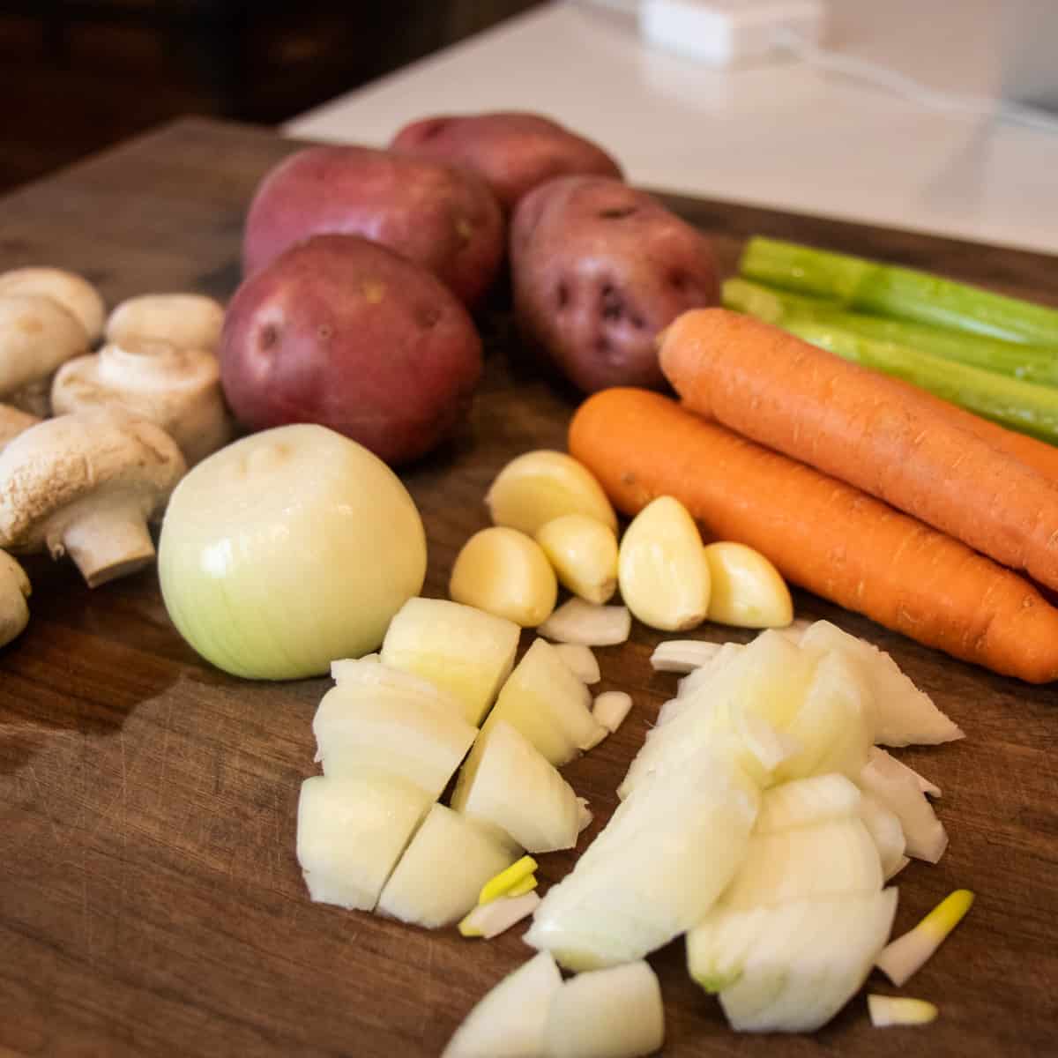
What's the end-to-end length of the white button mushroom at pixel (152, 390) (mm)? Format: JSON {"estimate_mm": 49}
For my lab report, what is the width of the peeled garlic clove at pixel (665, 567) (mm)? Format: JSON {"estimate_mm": 23}
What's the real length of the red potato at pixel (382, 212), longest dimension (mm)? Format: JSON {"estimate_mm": 78}
